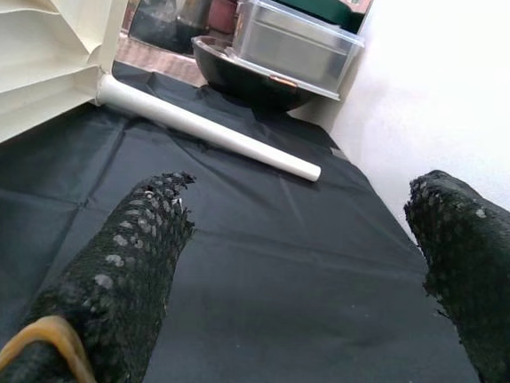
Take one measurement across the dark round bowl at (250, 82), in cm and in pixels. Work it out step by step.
Physical size ≈ 29.1 cm
Edges: (194, 49), (294, 108)
Size in the image = √((294 - 194)² + (108 - 49)²) = 116 px
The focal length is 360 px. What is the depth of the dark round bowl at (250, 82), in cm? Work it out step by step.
Depth = focal length · physical size / size in the image = 360 · 29.1 / 116 = 90.3 cm
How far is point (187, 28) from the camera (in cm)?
111.9
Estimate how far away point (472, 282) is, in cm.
7.3
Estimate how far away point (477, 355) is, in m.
0.07
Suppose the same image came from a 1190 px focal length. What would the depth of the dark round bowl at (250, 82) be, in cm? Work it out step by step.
Depth = focal length · physical size / size in the image = 1190 · 29.1 / 116 = 298.5 cm
